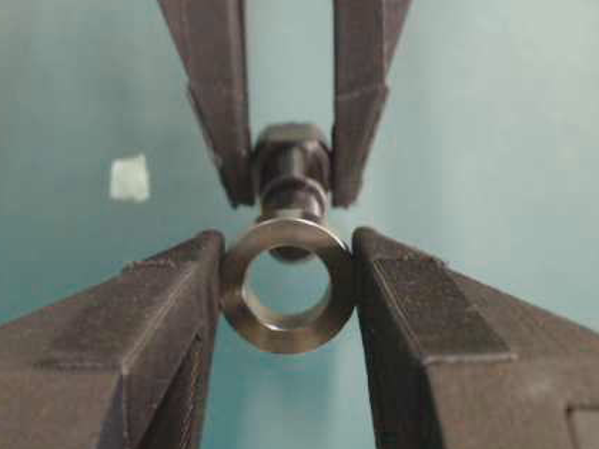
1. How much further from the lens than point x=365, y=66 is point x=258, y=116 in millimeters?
It's 157 mm farther away.
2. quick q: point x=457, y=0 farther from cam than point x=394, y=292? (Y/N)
Y
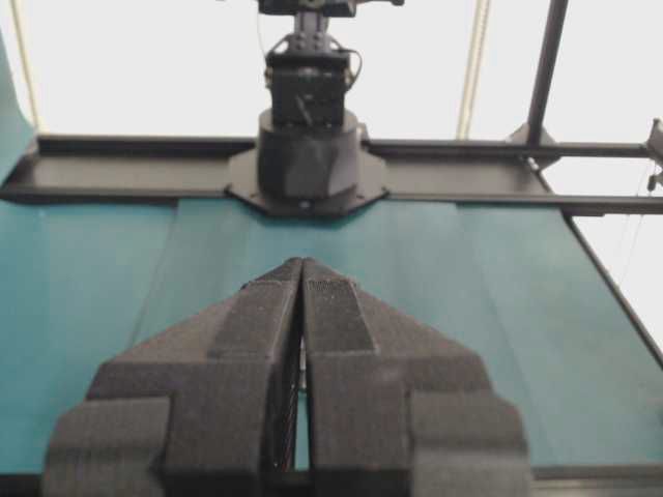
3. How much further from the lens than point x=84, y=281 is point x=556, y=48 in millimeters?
It's 296 mm farther away.
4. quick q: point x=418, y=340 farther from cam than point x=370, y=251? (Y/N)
N
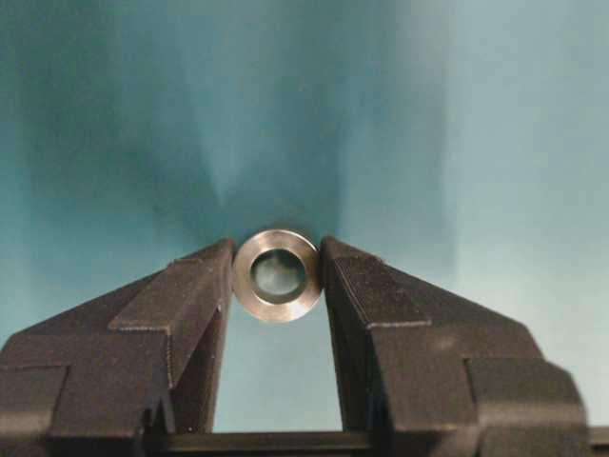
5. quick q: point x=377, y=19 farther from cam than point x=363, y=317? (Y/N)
Y
